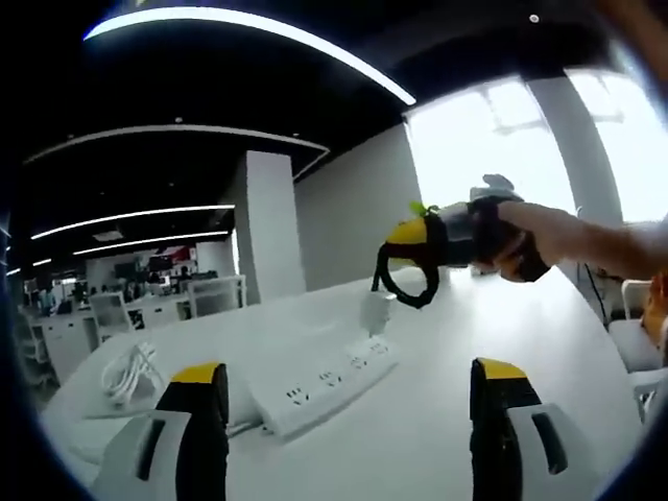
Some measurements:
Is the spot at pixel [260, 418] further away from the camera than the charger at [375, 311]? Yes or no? No.
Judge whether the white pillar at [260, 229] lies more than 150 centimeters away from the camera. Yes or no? Yes.
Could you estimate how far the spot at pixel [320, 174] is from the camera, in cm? 319.9
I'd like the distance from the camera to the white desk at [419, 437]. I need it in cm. 13.7
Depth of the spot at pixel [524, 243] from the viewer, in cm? 16.9
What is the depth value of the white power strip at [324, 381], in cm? 21.9
